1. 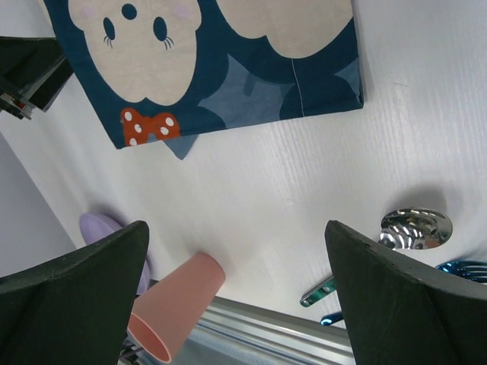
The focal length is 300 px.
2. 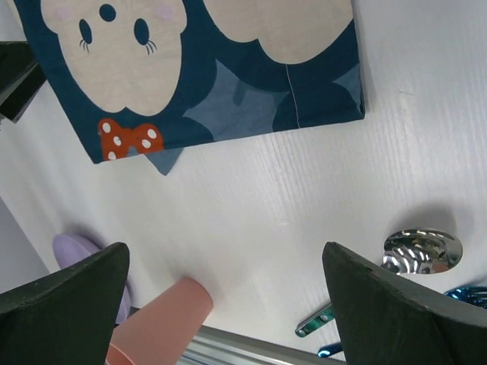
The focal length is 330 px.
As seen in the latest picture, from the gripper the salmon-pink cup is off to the left.
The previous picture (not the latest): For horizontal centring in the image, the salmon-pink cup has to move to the right.
